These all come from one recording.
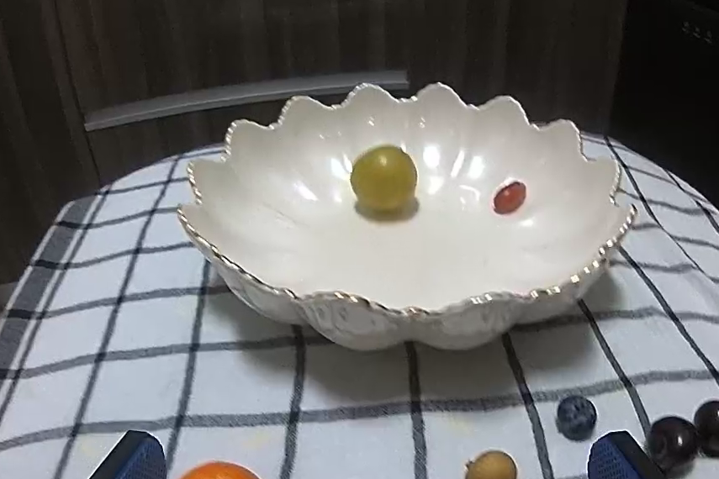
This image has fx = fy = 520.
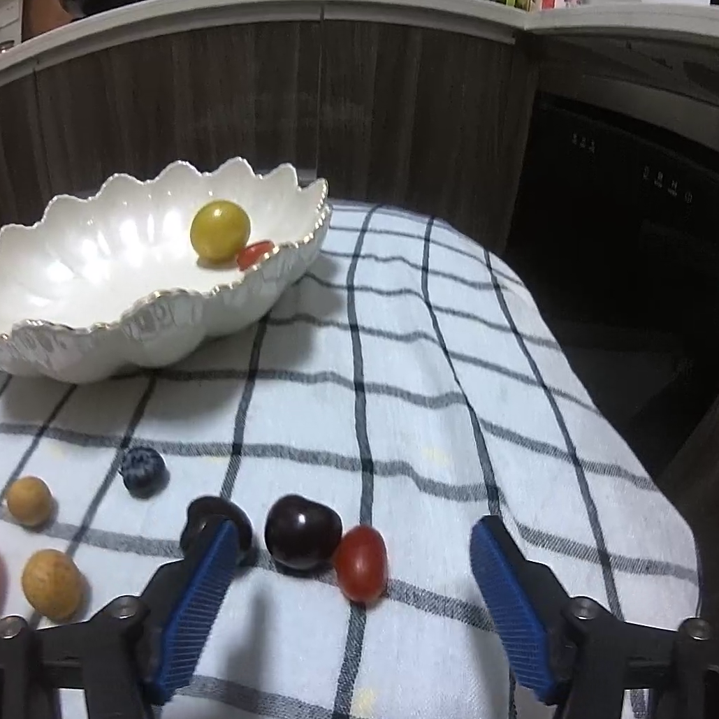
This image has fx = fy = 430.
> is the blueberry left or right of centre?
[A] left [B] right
A
